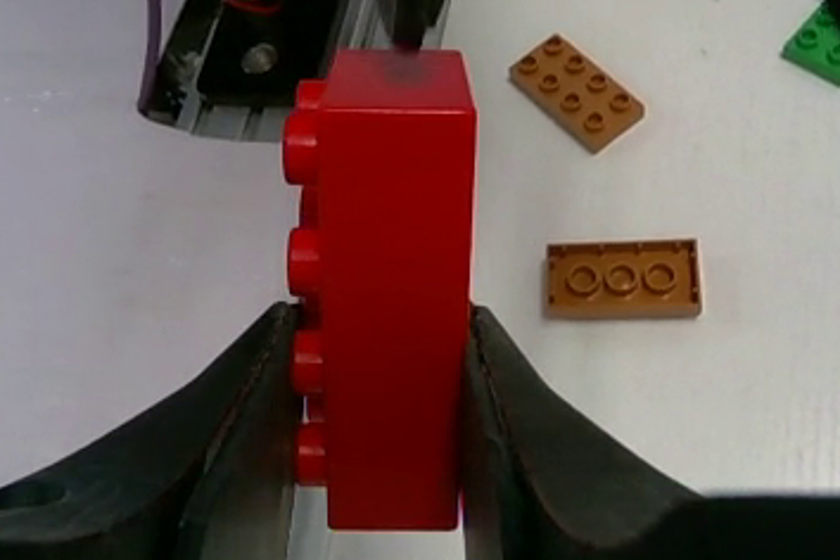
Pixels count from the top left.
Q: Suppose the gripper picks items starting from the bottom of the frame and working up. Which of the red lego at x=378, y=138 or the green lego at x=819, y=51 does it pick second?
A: the green lego
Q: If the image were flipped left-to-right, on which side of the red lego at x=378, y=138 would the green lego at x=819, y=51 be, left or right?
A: left
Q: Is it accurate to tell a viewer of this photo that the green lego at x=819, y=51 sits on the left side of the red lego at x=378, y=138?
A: no
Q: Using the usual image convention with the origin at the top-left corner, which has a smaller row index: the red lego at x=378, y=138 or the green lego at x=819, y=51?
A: the green lego
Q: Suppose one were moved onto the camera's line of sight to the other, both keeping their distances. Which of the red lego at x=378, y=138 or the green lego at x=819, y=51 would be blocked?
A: the green lego
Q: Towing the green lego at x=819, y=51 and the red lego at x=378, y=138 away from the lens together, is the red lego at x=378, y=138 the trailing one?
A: yes
